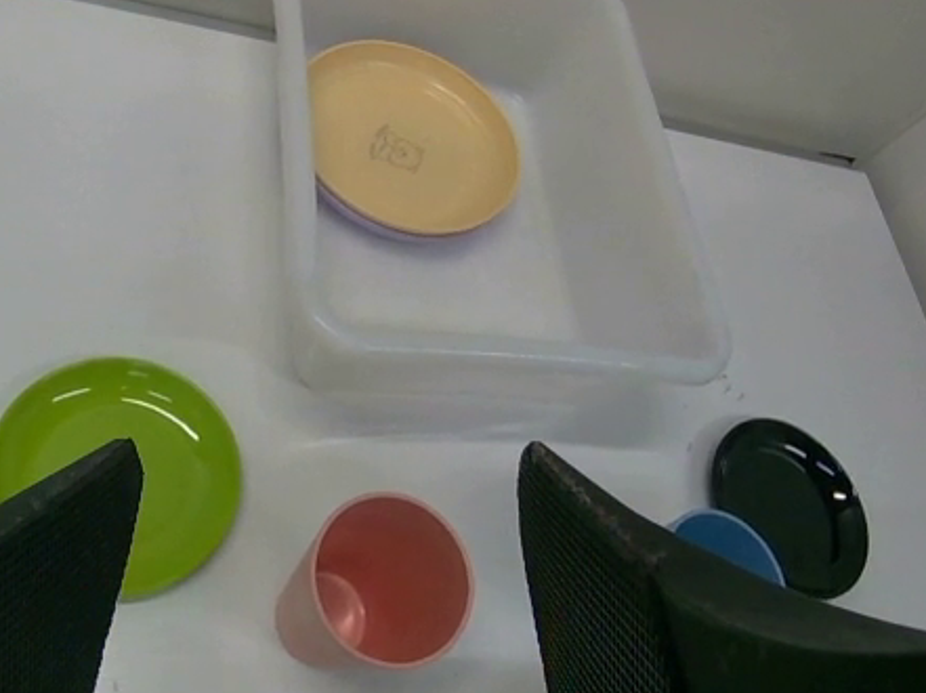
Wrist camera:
Relative to the gripper, how far over to the left or right is the blue cup at [719, 532]? -> 22.6 centimeters to the right.
Which way must you shift to be aligned with the coral-red cup at [379, 595]: left or right? -> Right.
Along the direction of approach, how far does the blue cup at [719, 532] lie ahead of the tips? -> About 15.9 centimeters.
